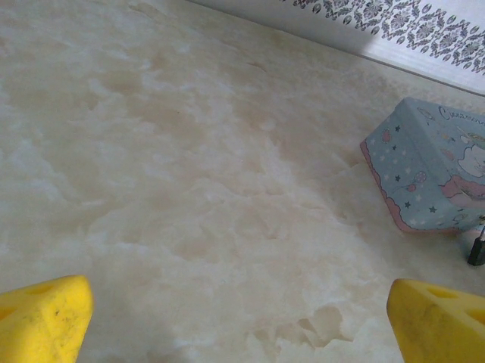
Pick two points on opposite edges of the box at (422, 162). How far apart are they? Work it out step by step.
True size ≈ 13.9 cm
Endpoints: (422, 101), (422, 231)
Size in pixels = 231 - 101 = 130 px
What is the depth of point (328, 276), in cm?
24.7
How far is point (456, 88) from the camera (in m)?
0.617
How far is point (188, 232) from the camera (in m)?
0.225
